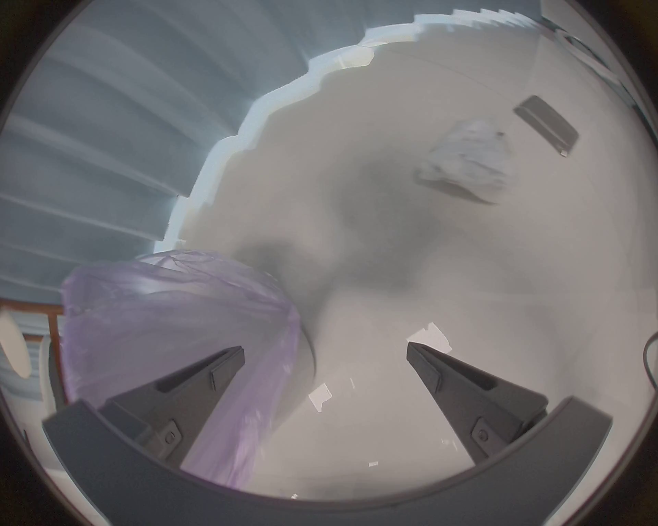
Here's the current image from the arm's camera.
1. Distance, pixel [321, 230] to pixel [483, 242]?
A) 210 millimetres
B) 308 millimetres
A
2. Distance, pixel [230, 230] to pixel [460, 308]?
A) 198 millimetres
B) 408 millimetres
B
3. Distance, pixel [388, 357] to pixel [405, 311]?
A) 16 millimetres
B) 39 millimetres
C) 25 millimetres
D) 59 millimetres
D
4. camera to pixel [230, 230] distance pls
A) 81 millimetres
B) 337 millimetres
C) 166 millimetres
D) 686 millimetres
B
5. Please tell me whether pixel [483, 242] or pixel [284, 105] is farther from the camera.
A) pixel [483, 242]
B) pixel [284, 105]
B
